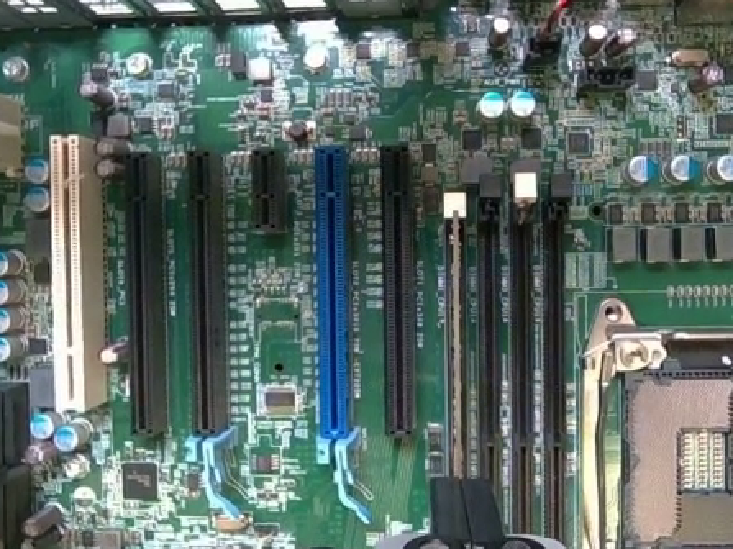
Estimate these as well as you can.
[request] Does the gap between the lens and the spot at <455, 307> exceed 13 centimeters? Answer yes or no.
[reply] yes
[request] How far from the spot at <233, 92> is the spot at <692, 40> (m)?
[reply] 0.147 meters
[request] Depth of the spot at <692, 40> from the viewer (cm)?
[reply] 19.3 centimeters
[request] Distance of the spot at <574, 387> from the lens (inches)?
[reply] 7.9 inches
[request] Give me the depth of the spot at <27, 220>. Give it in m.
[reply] 0.216 meters
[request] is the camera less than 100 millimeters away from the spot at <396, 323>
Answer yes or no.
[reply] no
